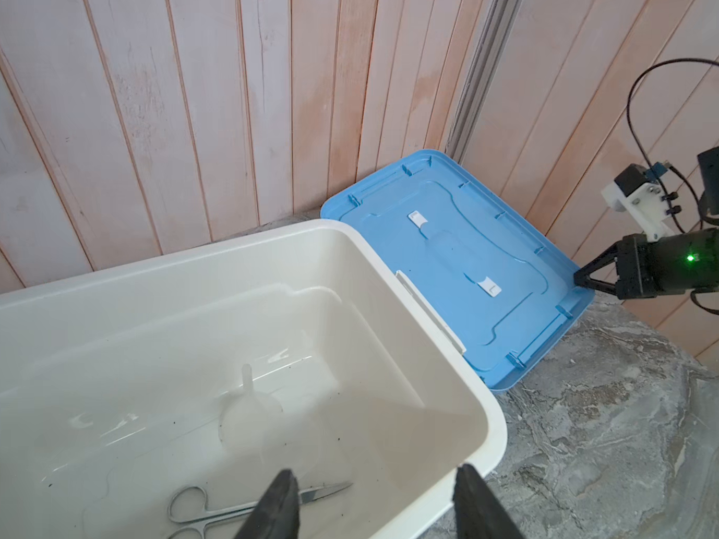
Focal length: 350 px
Measured from the gripper's fingertips, the farther of the white bin at (59, 391) and the blue lid is the blue lid.
Horizontal move in the image needed to bring the metal scissors to the blue lid: right.
Gripper direction (vertical, image) to get closer to the metal scissors: down.
the depth move for the metal scissors to reach the blue lid, relative to the camera, is farther
